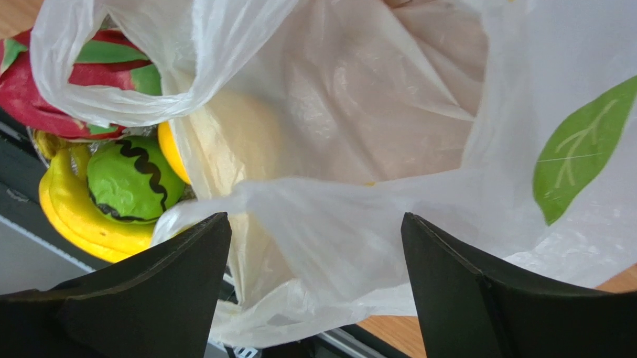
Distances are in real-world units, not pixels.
<question>distance between the spot at pixel (373, 72) and the spot at pixel (361, 207)?</question>
<answer>Around 15.7 centimeters.</answer>
<question>distance between the spot at pixel (97, 275) and the spot at pixel (89, 47)?</question>
<answer>Around 22.5 centimeters.</answer>
<question>distance between the spot at pixel (17, 269) and the spot at pixel (213, 245)?</question>
<answer>Around 53.9 centimeters.</answer>
<question>the spot at pixel (17, 269) further than 80 centimeters from cam</question>
<answer>no</answer>
